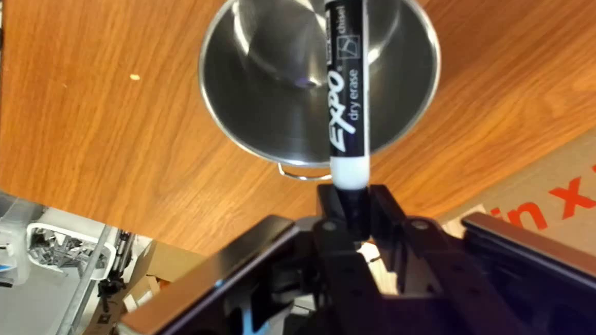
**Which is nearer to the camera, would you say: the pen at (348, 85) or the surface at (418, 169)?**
The pen at (348, 85).

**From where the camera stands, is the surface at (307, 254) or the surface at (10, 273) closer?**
The surface at (307, 254).

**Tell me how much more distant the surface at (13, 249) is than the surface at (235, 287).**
Approx. 1264 millimeters.

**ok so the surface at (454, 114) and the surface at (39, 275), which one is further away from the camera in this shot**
The surface at (39, 275).

